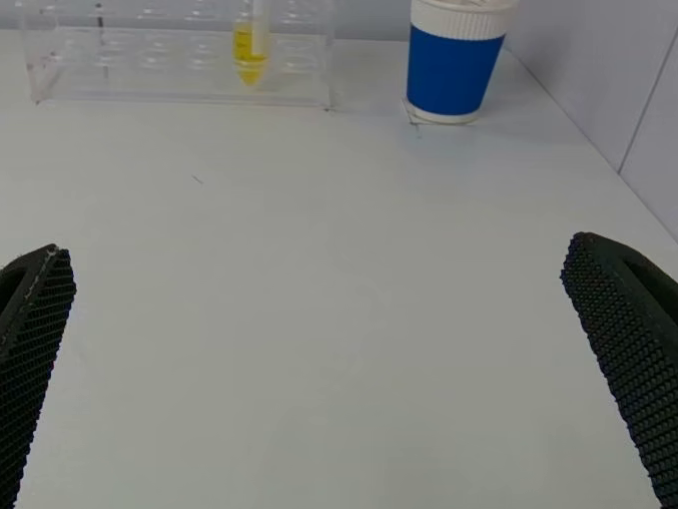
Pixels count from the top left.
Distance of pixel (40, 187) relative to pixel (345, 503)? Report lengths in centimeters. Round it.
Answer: approximately 28 centimeters
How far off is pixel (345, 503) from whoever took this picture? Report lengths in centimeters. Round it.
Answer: approximately 24 centimeters
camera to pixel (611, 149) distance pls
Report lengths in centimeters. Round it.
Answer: approximately 50 centimeters
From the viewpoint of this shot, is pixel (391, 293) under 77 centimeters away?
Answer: yes
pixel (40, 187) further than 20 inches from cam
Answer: no
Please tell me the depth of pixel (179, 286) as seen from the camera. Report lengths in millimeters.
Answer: approximately 333 millimeters
